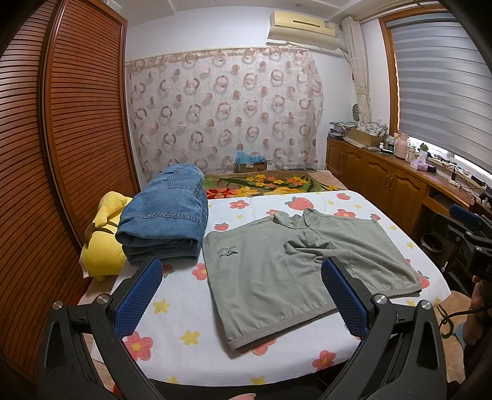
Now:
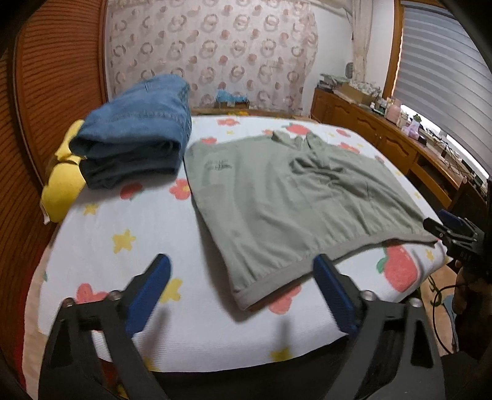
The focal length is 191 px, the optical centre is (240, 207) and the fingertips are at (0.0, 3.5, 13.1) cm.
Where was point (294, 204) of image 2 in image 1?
[281, 282]
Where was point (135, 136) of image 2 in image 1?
[165, 236]
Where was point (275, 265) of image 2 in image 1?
[257, 326]
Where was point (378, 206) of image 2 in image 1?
[358, 272]
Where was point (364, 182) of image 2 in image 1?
[347, 253]
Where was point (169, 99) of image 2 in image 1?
[187, 199]
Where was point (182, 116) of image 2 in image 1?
[198, 213]
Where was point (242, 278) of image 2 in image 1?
[233, 333]
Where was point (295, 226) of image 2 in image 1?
[277, 299]
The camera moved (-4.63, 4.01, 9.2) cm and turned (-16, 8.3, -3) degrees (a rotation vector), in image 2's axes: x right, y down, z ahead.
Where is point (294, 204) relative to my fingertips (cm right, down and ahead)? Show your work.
In image 1: (281, 282)
Lens distortion: small
With the camera's turn undone = (281, 282) rotated by (16, -8.3, 3) degrees = (249, 225)
Parallax in x = 249 - 294 = -45 px
Pixels from centre = 249 - 240 = 9 px
Depth = (focal length * move right - pixels from centre * move ahead) / parallax = (191 * (-4.63) - 9 * 9.2) / (-45) = (-884.33 - 82.8) / (-45) = -967.13 / (-45) = 21.5 cm
Right of the camera = (x - centre x) * depth / focal length = (294 - 240) * 21.5 / 191 = 6.1 cm
Down from the camera = (y - centre y) * depth / focal length = (204 - 207) * 21.5 / 191 = -0.3 cm
From the fingertips = (right, down, depth) - fingertips = (6.1, -0.3, 21.5) - (0.0, 3.5, 13.1) = (6.1, -3.8, 8.4) cm
Is that point where the fingertips would close? no
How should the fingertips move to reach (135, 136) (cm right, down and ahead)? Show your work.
In image 1: (165, 236)
Lens distortion: too large to triangulate
Depth ~ 18.5 cm
Right of the camera ~ -12.1 cm
Down from the camera ~ -8.1 cm
From the fingertips = (right, down, depth) - fingertips = (-12.1, -8.1, 18.5) - (0.0, 3.5, 13.1) = (-12.1, -11.6, 5.4) cm
Is that point where the fingertips would close? no
